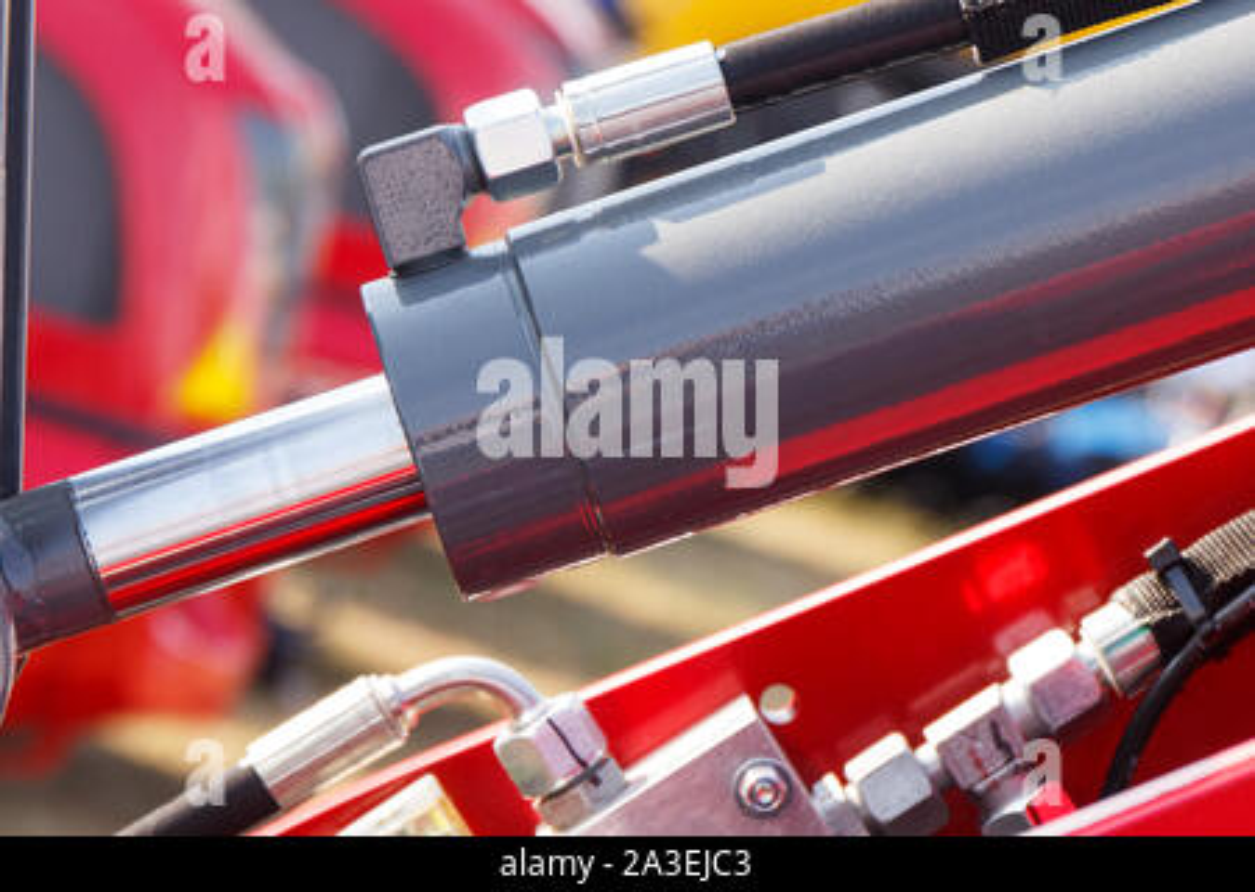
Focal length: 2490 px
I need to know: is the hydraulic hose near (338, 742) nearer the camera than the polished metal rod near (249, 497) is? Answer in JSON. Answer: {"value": false}
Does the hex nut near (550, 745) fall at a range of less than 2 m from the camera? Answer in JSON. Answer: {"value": true}
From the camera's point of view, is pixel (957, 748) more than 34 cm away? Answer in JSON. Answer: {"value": true}
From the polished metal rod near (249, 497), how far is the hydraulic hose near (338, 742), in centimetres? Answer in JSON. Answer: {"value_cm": 16.0}
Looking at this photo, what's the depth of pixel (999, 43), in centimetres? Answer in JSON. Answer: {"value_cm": 67.2}
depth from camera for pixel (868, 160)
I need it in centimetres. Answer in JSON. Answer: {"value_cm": 64.7}
